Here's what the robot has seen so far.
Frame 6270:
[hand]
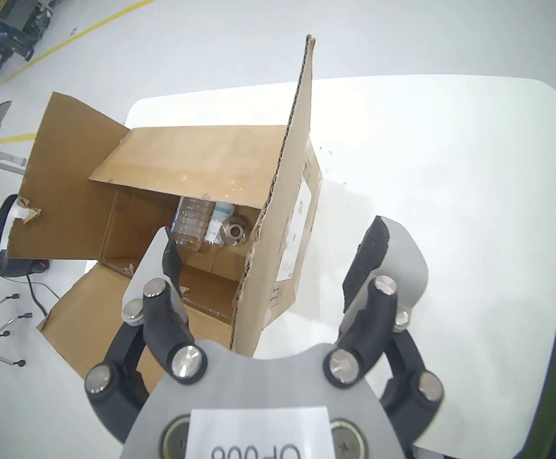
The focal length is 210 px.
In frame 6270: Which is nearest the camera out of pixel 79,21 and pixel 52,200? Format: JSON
{"value": "pixel 52,200"}
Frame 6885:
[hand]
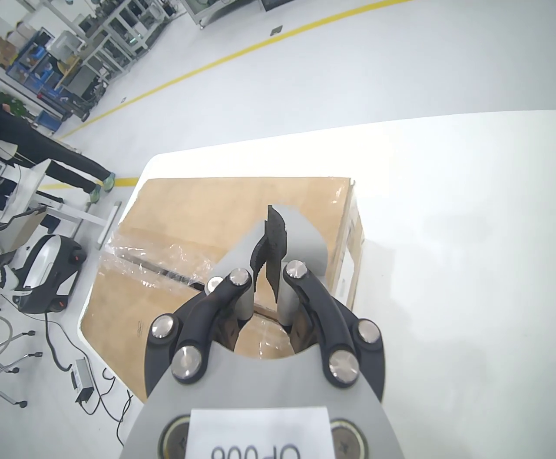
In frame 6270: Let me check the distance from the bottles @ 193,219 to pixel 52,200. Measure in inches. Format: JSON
{"value_in": 8}
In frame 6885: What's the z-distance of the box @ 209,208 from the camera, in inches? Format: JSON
{"value_in": 9}
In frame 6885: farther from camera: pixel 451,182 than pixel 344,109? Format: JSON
{"value": false}
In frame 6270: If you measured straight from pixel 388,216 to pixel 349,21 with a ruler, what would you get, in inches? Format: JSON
{"value_in": 54}
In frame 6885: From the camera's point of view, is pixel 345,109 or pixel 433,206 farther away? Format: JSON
{"value": "pixel 345,109"}
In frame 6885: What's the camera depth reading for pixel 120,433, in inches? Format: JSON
{"value_in": 42}
